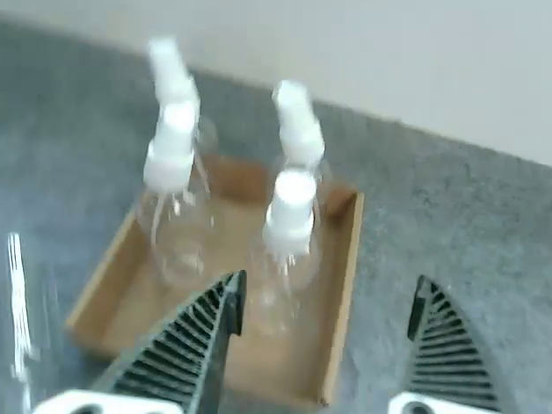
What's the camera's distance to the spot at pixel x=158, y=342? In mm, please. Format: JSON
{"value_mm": 92}
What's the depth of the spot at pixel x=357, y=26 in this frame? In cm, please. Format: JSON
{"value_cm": 34.9}
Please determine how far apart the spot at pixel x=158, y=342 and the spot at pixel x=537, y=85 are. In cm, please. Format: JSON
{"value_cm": 37.4}
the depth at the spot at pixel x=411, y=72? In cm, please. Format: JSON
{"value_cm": 36.4}
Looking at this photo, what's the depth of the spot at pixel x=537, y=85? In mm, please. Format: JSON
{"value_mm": 335}
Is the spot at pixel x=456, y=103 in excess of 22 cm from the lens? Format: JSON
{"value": true}
